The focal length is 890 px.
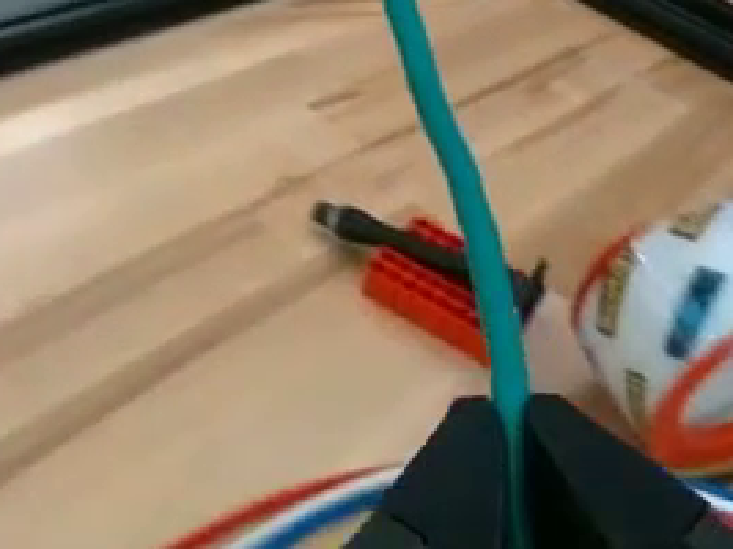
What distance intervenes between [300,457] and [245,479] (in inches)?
0.82

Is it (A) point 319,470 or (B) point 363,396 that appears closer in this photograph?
(A) point 319,470

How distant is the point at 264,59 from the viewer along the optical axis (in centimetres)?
49.6

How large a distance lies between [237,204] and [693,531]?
1.136 ft

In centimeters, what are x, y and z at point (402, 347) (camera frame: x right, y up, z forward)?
(1.4, -2.9, 35.0)

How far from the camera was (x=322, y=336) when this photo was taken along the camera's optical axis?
0.349 m

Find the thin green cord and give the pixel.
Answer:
[429,91]

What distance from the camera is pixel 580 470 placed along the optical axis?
0.080 metres

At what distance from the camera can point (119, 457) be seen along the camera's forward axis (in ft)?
0.966

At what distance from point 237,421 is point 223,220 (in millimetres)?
109

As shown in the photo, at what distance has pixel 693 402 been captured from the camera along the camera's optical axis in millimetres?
287

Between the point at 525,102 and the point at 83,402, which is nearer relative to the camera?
the point at 83,402

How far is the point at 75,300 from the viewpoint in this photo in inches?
13.46

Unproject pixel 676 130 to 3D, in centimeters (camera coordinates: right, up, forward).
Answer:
(18.4, 8.5, 51.7)

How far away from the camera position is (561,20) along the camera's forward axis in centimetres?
60.2

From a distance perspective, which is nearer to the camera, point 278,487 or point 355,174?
point 278,487

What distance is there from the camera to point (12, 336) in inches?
12.78

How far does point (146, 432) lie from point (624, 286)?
16.8 centimetres
